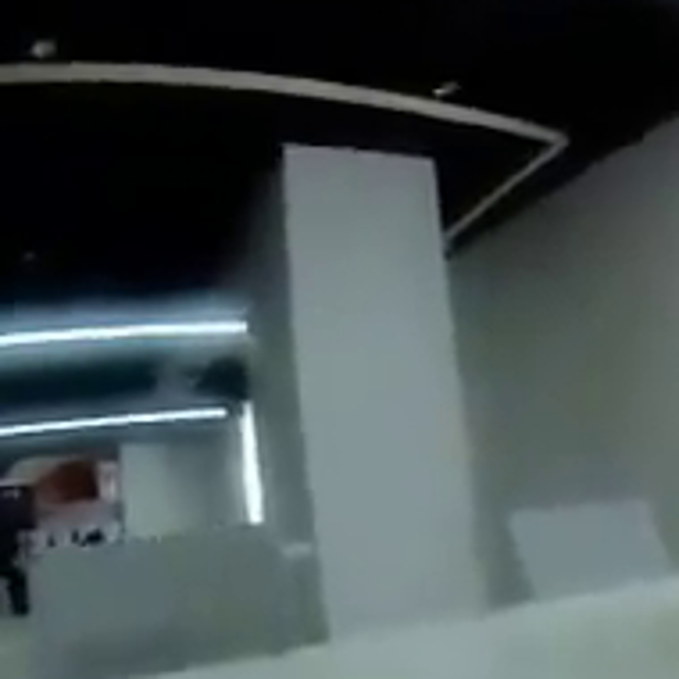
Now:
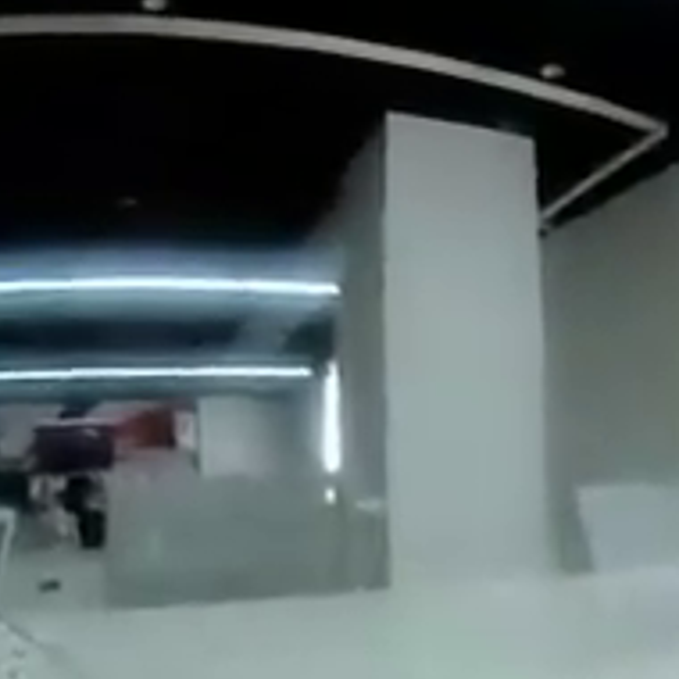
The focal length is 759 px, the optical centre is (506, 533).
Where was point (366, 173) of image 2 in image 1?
[266, 207]
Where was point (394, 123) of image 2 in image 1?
[291, 154]
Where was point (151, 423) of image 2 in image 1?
[73, 476]
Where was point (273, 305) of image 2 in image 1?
[183, 347]
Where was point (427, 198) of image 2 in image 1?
[328, 227]
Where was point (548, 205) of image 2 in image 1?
[451, 225]
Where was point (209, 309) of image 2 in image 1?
[120, 356]
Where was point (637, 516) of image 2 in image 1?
[570, 537]
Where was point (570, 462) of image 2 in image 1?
[496, 488]
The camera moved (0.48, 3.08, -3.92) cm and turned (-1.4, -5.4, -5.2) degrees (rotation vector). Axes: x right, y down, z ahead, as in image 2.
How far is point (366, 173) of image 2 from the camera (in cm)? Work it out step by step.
In image 1: (266, 207)
Lens distortion: too large to triangulate
Estimated depth ≈ 288.6 cm
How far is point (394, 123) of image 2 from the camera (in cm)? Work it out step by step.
In image 1: (291, 154)
Lens distortion: too large to triangulate
Estimated depth ≈ 268.2 cm
